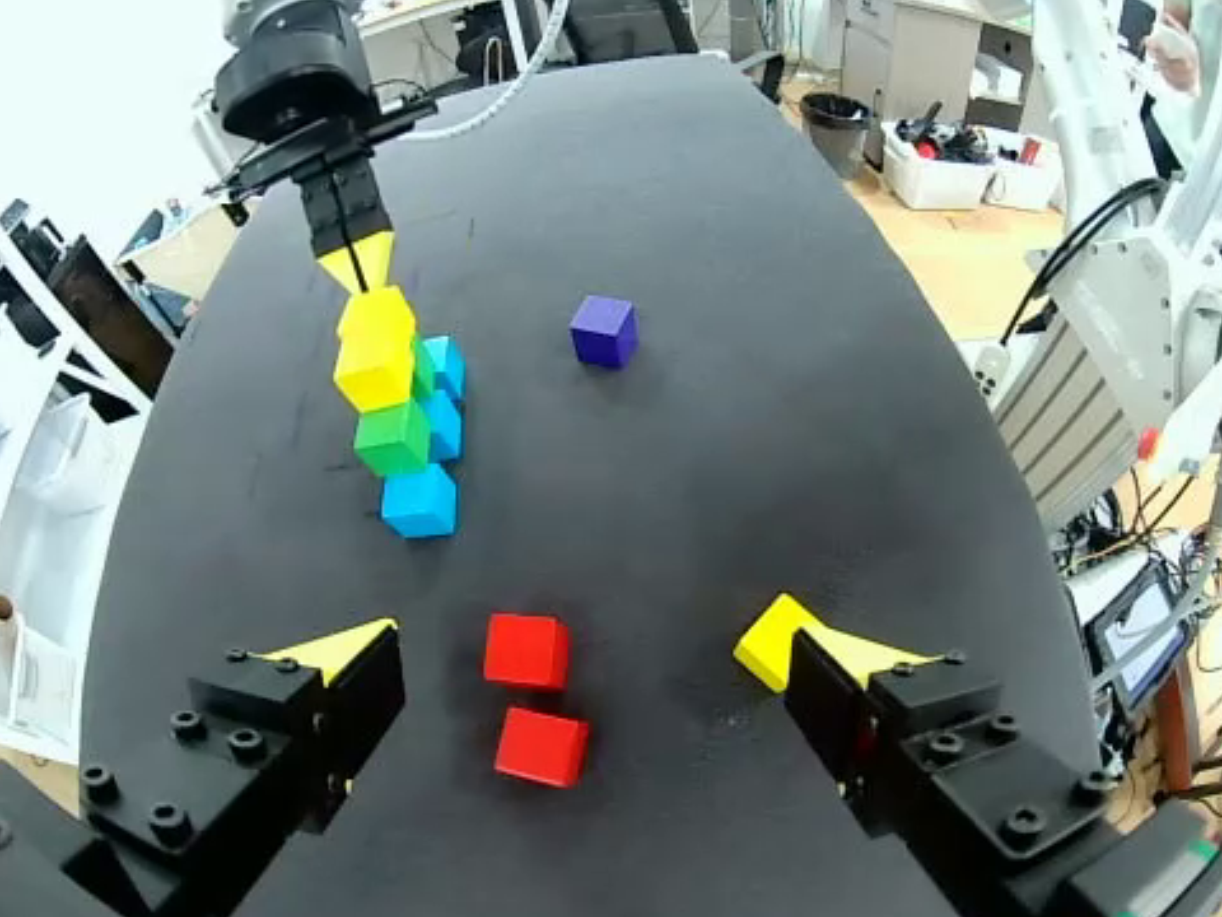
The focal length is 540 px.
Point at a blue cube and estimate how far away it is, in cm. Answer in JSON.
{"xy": [418, 500], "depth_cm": 26.5}
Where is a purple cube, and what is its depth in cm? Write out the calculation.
Location: (604, 322)
Opposite edges: (599, 365), (610, 300)
Apparent size = √((610 − 599)² + (365 − 300)²) = 66 px
Actual size ≈ 4.1 cm
Distance from the camera = focal length × actual size ÷ apparent size = 540 × 4.1 ÷ 66 = 33.5 cm
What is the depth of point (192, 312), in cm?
124.0
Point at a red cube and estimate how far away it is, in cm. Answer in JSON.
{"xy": [543, 747], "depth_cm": 19.2}
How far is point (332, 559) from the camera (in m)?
0.287
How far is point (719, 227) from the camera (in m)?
0.399
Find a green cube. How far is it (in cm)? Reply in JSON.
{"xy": [395, 436], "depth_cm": 25.1}
